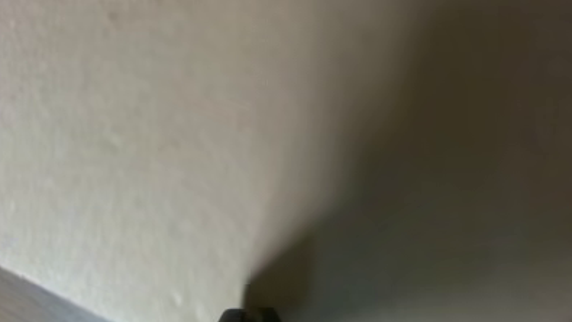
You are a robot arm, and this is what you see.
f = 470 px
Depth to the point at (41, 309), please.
about 27.0 cm
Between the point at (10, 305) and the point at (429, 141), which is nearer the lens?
the point at (429, 141)
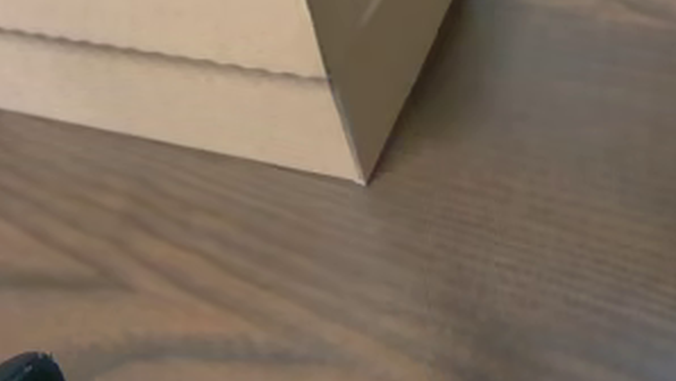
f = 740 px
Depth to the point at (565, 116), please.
about 27.6 cm
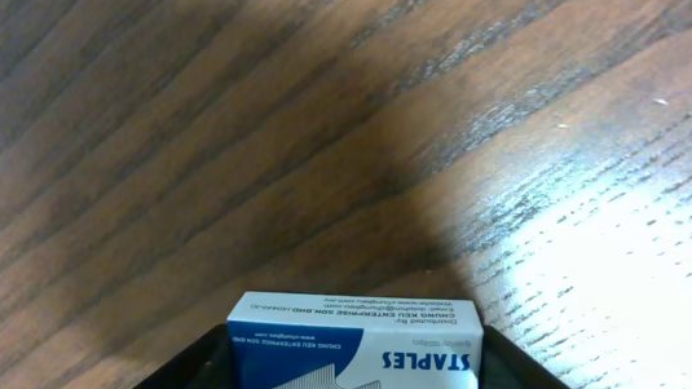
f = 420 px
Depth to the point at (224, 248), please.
about 9.6 cm
